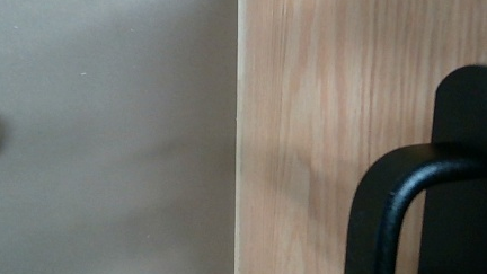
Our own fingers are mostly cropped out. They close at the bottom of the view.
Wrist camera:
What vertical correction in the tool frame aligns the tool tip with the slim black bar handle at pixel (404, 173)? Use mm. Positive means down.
-49
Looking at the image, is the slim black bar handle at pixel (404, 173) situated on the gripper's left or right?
right
